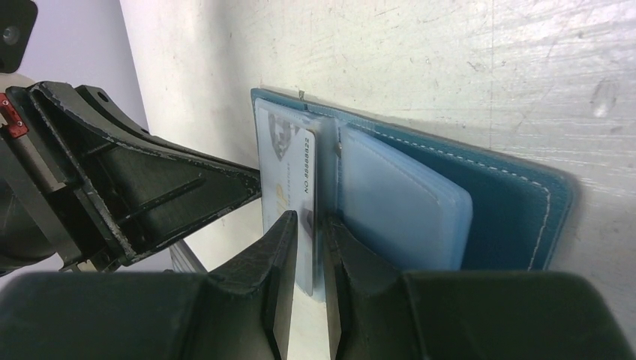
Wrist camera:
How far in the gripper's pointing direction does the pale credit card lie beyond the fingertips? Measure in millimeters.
About 28 mm
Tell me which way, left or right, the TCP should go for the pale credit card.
Left
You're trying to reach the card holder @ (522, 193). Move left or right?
Right
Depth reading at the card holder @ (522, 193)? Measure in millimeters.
About 79 mm
